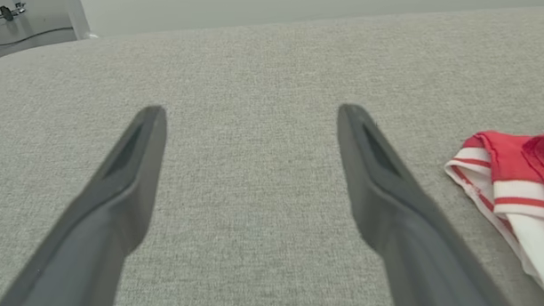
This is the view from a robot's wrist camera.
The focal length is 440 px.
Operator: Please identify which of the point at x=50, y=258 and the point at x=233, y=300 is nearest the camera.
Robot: the point at x=50, y=258
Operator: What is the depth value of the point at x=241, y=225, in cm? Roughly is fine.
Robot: Around 25 centimeters.
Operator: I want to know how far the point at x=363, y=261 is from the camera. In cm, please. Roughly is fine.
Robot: Approximately 23 centimeters.
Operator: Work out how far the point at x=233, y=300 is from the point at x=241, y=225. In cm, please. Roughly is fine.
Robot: I get 4 centimeters.
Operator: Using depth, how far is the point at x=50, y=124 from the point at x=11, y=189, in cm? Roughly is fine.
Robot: 7 centimeters
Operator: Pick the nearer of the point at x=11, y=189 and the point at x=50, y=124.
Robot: Going with the point at x=11, y=189.
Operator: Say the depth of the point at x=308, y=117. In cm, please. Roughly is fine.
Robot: About 31 centimeters from the camera.
